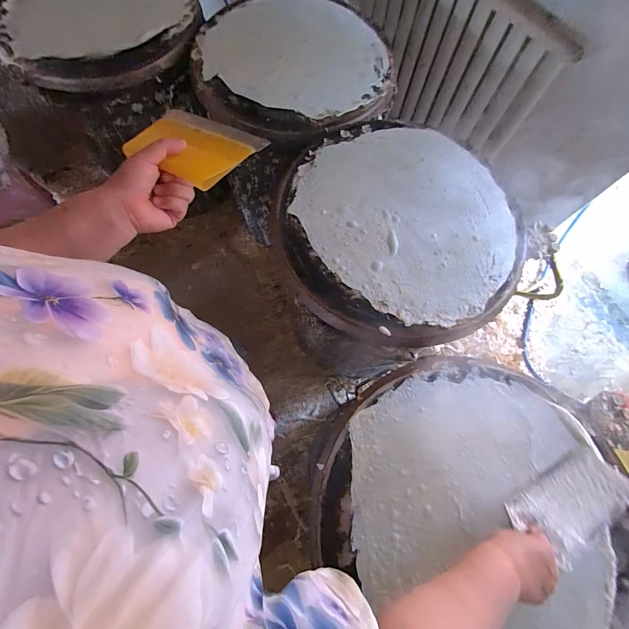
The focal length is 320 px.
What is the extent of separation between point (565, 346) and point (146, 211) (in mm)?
1607

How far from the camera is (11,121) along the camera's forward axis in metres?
0.919

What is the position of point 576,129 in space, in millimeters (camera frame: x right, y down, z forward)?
(792, -558, 967)

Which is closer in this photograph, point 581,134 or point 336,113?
point 336,113

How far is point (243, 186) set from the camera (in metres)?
1.164

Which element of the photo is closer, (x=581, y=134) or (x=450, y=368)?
(x=450, y=368)

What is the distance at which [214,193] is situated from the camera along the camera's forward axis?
4.425 feet

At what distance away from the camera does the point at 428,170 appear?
74.6 centimetres

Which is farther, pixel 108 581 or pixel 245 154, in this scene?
pixel 245 154

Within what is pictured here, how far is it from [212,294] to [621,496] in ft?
4.667

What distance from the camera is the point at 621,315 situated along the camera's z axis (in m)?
1.378

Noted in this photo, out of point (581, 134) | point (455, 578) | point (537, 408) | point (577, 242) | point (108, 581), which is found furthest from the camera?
point (577, 242)

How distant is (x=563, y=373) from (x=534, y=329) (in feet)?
0.658

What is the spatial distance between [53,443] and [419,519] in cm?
57.2

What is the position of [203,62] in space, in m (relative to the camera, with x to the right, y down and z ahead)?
(-0.304, -0.691, 0.879)

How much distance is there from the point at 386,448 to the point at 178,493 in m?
0.466

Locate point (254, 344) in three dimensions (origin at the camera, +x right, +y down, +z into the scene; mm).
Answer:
(-263, 129, 1390)

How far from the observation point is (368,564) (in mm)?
528

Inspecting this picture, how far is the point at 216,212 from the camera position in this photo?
1.413m

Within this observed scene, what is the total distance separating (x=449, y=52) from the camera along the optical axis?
112.0cm

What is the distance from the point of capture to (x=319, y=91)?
0.849 metres

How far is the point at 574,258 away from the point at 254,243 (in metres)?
1.431

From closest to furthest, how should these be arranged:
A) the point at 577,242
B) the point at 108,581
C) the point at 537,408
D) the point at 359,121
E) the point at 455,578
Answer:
the point at 108,581
the point at 455,578
the point at 537,408
the point at 359,121
the point at 577,242
